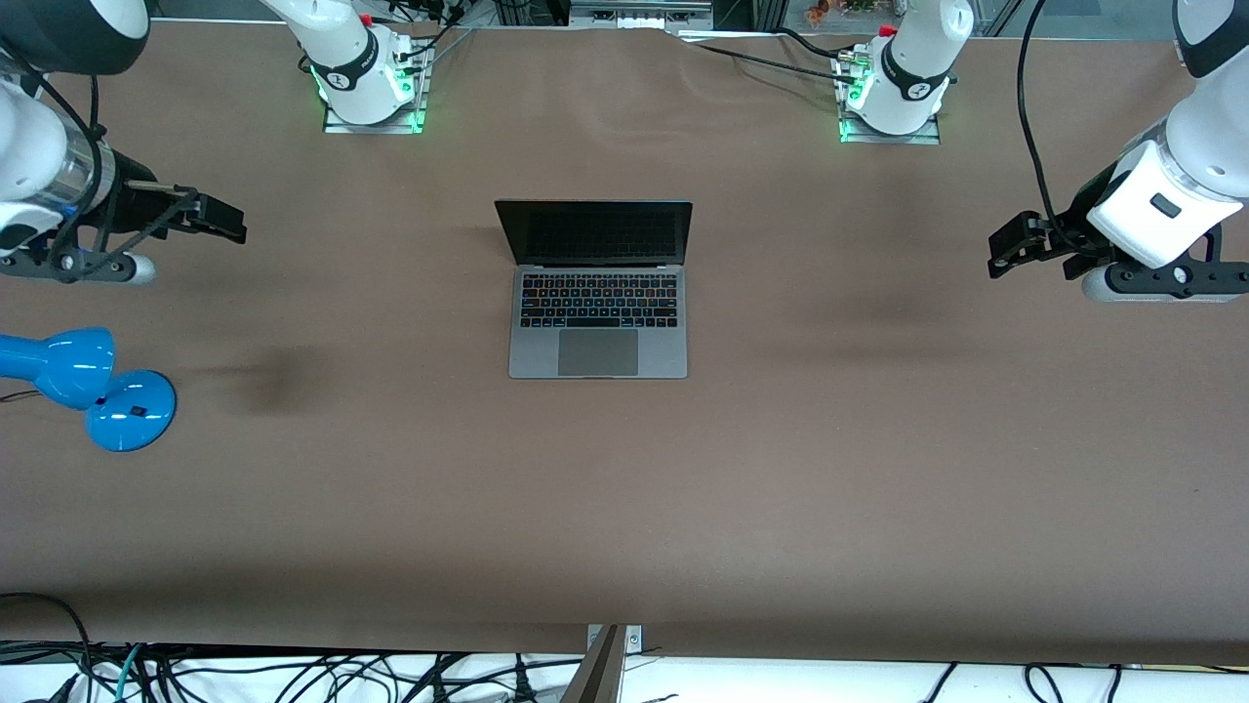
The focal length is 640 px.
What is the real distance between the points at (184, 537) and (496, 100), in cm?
94.9
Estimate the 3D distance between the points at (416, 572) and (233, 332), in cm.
54.0
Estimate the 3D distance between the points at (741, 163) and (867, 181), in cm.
24.3
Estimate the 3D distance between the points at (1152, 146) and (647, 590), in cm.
81.1
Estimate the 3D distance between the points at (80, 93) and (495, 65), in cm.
83.8
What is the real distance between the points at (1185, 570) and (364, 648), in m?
1.274
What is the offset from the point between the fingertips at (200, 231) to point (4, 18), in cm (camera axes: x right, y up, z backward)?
6.9, 8.7, 30.2
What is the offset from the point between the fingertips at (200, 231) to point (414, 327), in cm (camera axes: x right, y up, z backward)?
11.6, -9.5, -39.1
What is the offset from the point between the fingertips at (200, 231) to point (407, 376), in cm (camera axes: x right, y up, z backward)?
11.4, -18.0, -36.1
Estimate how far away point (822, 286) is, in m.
1.148
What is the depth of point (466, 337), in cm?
111.6
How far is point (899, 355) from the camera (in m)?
1.105
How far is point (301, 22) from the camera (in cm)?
103.4
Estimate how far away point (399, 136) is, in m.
1.251
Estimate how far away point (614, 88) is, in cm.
127.0
